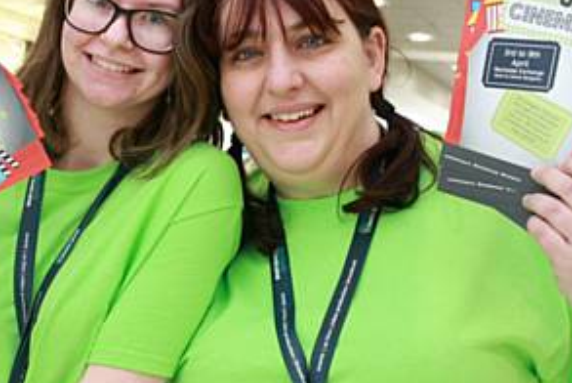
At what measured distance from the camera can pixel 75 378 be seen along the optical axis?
4.61 ft

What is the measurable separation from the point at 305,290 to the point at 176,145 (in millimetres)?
240

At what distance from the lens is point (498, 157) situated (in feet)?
4.21

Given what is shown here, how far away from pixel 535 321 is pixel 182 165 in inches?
17.5

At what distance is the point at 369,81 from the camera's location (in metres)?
1.52

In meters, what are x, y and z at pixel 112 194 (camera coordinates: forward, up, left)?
(1.47, 0.00, 0.22)

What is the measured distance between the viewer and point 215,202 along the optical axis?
1.42 metres

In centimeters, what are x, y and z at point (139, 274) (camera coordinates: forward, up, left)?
(138, -10, 17)

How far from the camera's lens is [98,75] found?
150cm

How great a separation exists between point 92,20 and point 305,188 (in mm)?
344

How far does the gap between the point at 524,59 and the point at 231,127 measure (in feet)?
1.48

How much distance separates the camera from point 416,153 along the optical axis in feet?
4.98

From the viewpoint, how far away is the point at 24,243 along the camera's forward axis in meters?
1.44

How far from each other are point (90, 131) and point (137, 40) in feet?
0.49

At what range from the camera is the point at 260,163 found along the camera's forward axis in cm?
153

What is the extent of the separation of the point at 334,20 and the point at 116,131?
0.32 meters

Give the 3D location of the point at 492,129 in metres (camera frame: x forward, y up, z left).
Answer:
(1.29, 0.07, -0.22)

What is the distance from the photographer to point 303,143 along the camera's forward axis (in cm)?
144
